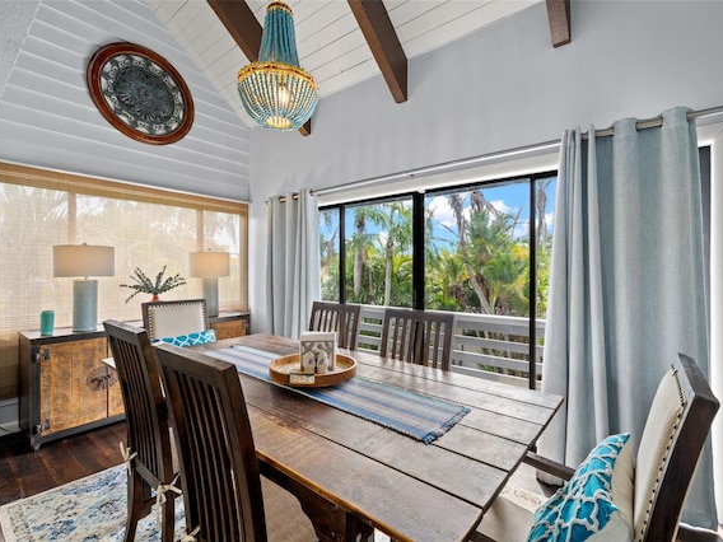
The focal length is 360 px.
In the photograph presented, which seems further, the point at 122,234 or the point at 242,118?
the point at 242,118

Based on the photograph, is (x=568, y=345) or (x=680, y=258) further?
(x=568, y=345)

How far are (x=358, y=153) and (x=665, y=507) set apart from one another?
10.5 ft

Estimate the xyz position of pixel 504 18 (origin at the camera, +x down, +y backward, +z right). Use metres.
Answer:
(-1.81, -2.56, 1.02)

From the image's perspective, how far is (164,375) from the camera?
1155 millimetres

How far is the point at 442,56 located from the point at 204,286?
320 cm

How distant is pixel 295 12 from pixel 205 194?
2061 mm

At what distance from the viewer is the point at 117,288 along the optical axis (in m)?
3.46

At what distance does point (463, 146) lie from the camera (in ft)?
8.95

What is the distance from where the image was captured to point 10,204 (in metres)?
2.87

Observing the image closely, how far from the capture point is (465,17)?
265cm

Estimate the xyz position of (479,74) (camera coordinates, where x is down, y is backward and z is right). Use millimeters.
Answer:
(-1465, -2670, 877)

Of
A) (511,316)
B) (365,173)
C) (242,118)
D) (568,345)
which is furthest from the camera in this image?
(242,118)

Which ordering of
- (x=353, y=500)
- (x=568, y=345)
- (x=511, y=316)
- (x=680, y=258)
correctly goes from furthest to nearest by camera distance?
1. (x=511, y=316)
2. (x=568, y=345)
3. (x=680, y=258)
4. (x=353, y=500)

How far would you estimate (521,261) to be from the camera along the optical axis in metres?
2.63

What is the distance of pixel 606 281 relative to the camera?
2.10 metres

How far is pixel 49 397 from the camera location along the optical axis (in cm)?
267

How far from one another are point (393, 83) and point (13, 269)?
3.43 m

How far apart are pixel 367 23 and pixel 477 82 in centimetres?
93

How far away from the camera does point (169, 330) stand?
275 centimetres

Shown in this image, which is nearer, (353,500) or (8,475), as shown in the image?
(353,500)

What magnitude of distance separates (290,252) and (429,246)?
1.50 meters

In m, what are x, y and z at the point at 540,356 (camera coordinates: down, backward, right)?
(0.61, -2.56, 1.28)
